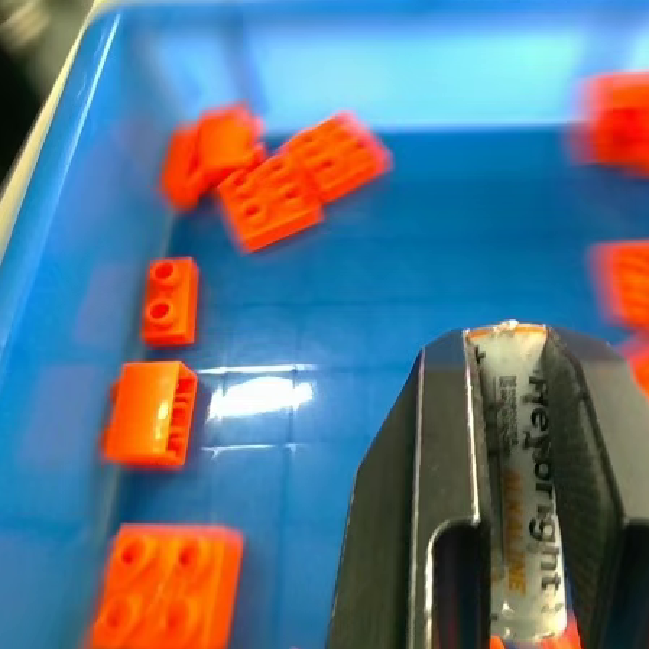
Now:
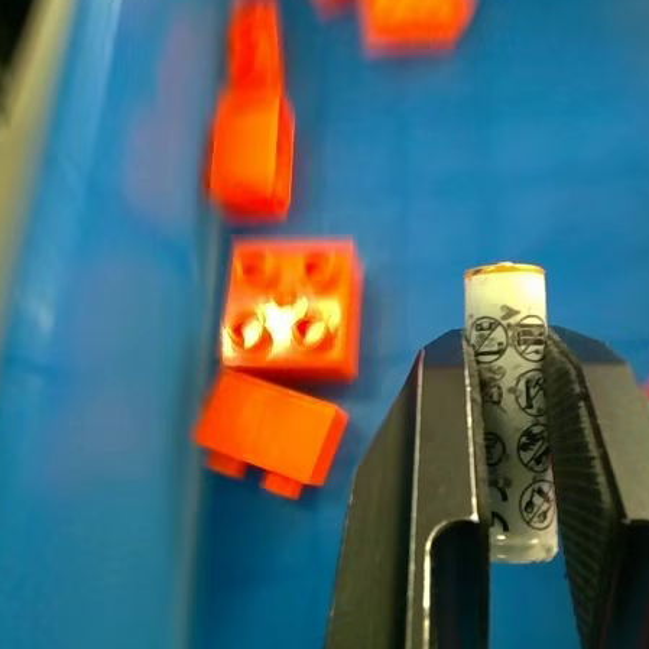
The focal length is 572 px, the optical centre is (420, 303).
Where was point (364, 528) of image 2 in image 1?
on the gripper
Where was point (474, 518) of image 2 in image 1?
on the gripper
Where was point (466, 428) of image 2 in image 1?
on the gripper
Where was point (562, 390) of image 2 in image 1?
on the gripper
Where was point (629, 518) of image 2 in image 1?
on the gripper
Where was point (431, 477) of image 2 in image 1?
on the gripper
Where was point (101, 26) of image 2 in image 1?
out of view
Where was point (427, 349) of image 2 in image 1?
on the gripper
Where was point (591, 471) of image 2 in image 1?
on the gripper
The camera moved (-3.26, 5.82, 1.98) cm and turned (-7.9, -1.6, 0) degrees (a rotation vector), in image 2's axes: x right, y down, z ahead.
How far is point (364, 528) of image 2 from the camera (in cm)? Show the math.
In image 1: it moves with the camera, so can't triangulate
Estimated depth ≈ 6.1 cm
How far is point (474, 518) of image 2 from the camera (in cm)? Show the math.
In image 1: it moves with the camera, so can't triangulate
Estimated depth ≈ 5.9 cm
